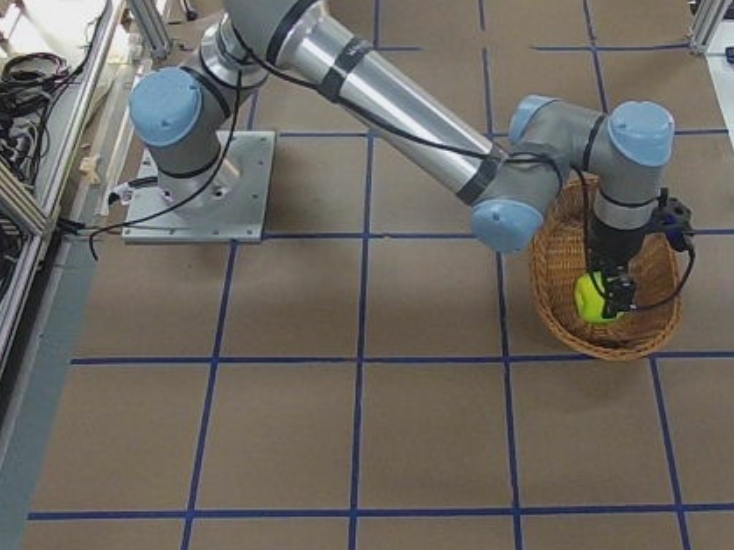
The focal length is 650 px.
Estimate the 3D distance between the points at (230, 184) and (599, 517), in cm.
83.9
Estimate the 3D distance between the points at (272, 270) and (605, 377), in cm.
59.9
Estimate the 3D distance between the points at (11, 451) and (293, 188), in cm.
125.9
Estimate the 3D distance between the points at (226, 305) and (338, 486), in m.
0.370
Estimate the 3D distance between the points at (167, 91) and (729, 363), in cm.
100.9
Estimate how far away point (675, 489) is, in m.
0.958
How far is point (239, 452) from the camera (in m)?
0.992
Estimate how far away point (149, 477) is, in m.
0.975
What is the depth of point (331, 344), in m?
1.079
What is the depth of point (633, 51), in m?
1.415
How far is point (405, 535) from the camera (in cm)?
93.1
